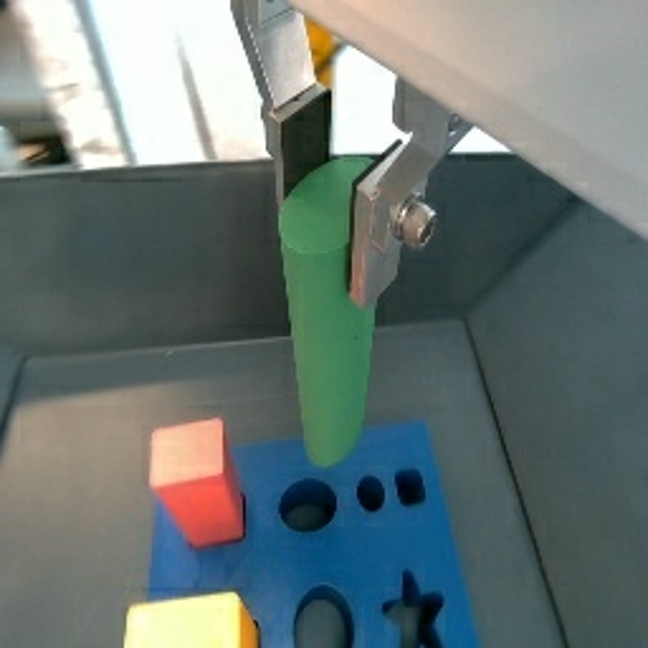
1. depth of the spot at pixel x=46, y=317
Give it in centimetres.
38.9 cm
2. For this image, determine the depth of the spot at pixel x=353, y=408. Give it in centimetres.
21.9 cm
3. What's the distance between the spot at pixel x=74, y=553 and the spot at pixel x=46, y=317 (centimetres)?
17.3 cm
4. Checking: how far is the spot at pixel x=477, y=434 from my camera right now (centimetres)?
40.1 cm
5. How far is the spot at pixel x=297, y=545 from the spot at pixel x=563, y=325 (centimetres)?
29.3 cm
